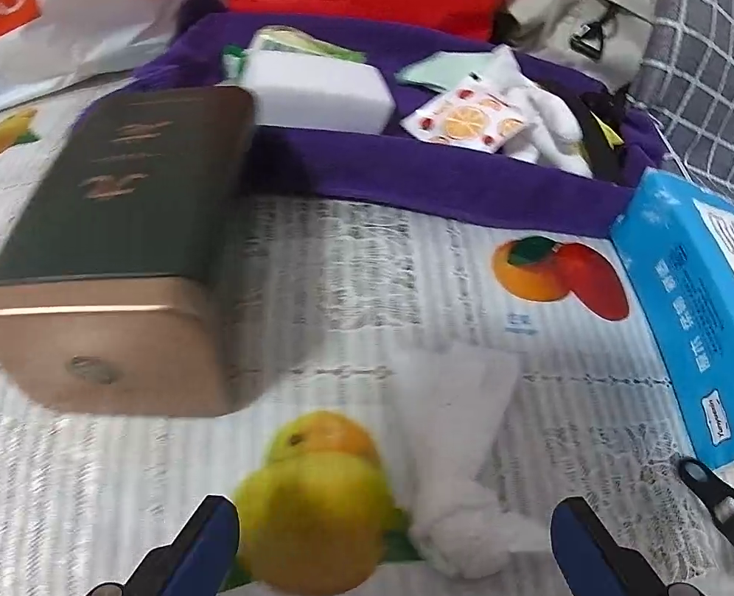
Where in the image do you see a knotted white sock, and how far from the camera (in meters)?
(463,524), 0.121 meters

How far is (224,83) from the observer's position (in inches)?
10.80

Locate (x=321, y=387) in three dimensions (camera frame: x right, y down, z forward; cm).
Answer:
(-1.7, 3.2, 16.3)

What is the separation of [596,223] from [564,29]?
0.239 m

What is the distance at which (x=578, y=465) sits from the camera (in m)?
0.156

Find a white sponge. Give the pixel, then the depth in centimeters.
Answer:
(323,89), 23.1 centimeters

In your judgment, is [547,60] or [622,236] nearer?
[622,236]

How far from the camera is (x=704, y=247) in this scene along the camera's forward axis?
174 millimetres

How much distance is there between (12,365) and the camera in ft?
0.360

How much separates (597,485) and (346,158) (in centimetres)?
18.1

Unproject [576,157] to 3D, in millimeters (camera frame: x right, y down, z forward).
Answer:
(118, -86, 235)

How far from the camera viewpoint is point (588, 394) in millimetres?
178

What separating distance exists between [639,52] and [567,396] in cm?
35.9

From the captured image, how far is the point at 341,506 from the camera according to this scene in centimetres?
13.5

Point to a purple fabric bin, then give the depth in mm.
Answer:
(463,185), 218 mm

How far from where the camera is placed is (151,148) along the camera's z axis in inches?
5.46

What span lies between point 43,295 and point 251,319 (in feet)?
0.291

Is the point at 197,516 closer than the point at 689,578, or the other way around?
the point at 197,516

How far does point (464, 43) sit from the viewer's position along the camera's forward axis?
0.343 metres

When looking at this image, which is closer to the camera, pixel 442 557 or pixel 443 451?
pixel 442 557

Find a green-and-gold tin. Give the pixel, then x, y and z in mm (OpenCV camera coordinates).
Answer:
(108, 253), at (-70, -15, 108)
